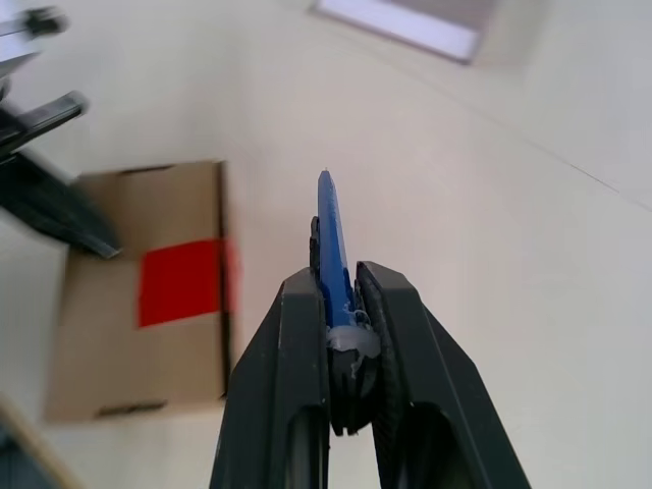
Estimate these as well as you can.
From the camera's viewpoint, the closer of pixel (209, 217) and pixel (416, 373) is pixel (416, 373).
Between pixel (49, 189) and pixel (608, 176), the one that comes first in depth is pixel (49, 189).
From pixel (417, 343) to pixel (374, 381) it is 10 mm.
The distance from the camera to pixel (374, 381) is 67 mm.
Looking through the camera, pixel (417, 343) is about 65 mm away.
In camera coordinates, pixel (406, 350) has a depth of 63 mm.
